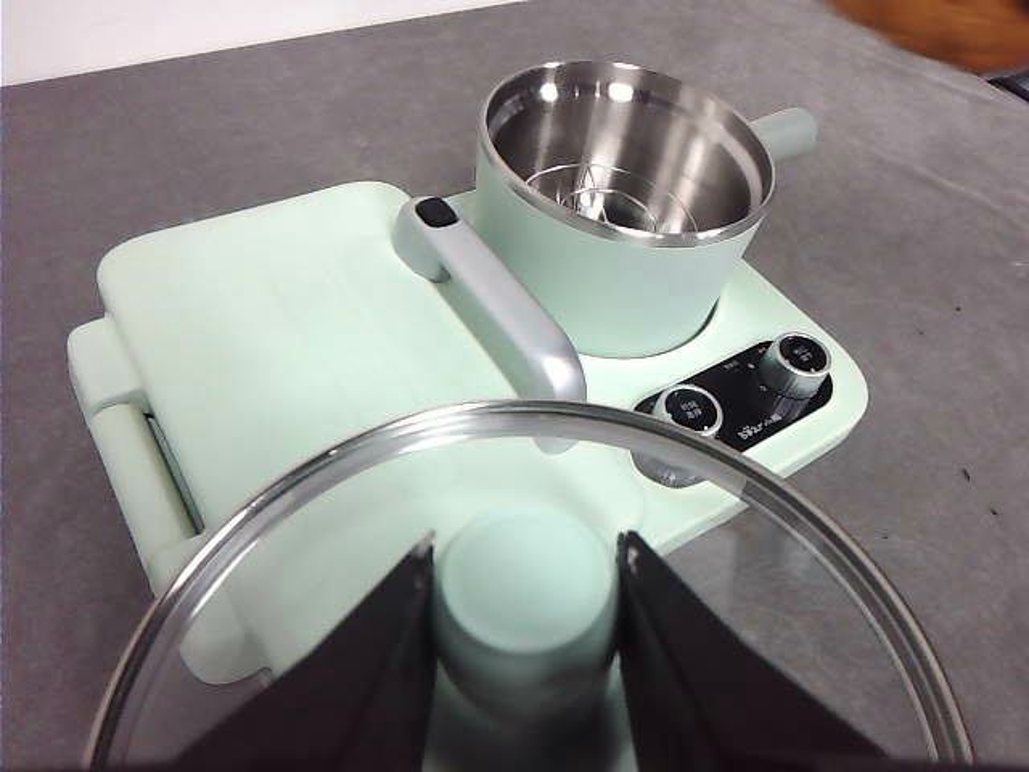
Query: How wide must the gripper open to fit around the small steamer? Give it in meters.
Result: 0.142 metres
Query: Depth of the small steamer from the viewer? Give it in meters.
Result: 0.448 metres
